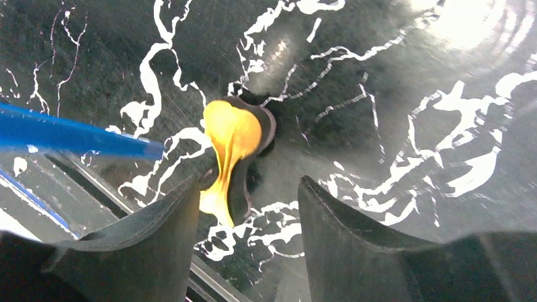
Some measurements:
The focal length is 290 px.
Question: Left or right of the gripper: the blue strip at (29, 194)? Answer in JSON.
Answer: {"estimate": "left"}

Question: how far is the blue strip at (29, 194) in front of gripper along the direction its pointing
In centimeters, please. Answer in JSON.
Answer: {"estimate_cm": 6.5}

